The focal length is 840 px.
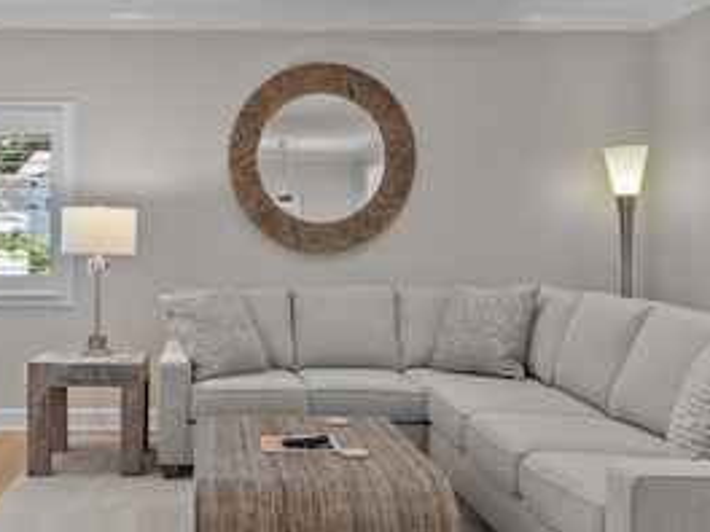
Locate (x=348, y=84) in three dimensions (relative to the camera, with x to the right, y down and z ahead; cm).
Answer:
(-7, -114, 532)

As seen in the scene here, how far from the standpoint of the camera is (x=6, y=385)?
16.6 feet

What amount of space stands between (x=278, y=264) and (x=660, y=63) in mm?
2665

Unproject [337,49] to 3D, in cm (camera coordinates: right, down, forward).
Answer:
(-13, -137, 534)

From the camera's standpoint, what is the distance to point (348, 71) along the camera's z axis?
5.32 m

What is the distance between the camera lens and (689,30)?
524 cm

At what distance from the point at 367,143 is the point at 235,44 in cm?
104

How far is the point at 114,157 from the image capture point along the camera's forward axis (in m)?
5.10

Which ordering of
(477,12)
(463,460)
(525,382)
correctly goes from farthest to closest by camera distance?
(477,12) → (525,382) → (463,460)

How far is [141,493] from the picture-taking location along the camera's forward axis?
3950 mm

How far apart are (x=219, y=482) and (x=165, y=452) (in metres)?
1.63

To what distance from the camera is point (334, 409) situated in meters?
4.21

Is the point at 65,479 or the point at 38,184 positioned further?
the point at 38,184

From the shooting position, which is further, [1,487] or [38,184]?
[38,184]

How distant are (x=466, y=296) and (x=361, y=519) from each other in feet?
7.92

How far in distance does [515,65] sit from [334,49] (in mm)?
1146

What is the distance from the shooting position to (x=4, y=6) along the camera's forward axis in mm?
4878

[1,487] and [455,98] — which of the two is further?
[455,98]

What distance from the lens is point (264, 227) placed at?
525 centimetres

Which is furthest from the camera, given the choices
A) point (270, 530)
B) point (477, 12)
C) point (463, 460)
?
point (477, 12)

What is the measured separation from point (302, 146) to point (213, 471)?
9.64 feet

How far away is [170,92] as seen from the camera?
515 centimetres

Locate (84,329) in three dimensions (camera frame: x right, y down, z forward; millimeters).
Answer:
(-1708, 399, 5118)
